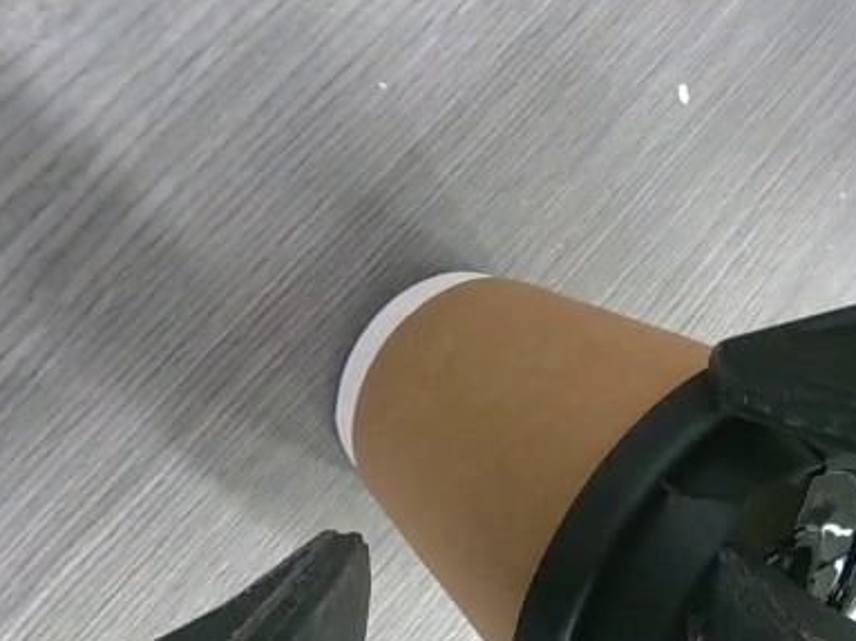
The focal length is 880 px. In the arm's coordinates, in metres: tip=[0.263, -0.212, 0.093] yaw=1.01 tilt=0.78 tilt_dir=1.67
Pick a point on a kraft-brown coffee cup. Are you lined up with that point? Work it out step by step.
Kraft-brown coffee cup: at (490, 389)
Going straight down, the gripper lands at: (529, 552)
Gap right in the image: about 0.010 m (as if seen from straight overhead; perspective puts the point's pixel left of the landing spot)
Gap up in the image: about 0.019 m
Image right, in the arm's axes = (cos(yaw), sin(yaw)) = (cos(1.01), sin(1.01)) = (0.532, 0.847)
Image up, in the arm's axes = (-sin(yaw), cos(yaw)) = (-0.847, 0.532)
Move = gap right * image right + gap up * image up = 0.010 * (0.532, 0.847) + 0.019 * (-0.847, 0.532) = (-0.011, 0.019) m
Goal = tip + move = (0.263, -0.212) + (-0.011, 0.019) = (0.252, -0.193) m
Distance to move = sqrt((-0.011)^2 + 0.019^2) = 0.022 m
Lined up (within 0.02 m)? 0.022 >= 0.02, so no
